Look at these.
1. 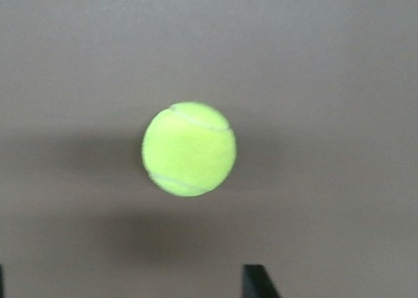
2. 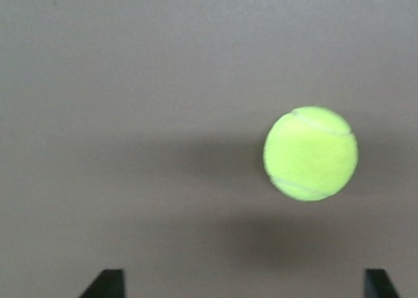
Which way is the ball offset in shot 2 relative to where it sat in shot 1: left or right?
right
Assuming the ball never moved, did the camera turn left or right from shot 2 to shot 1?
right
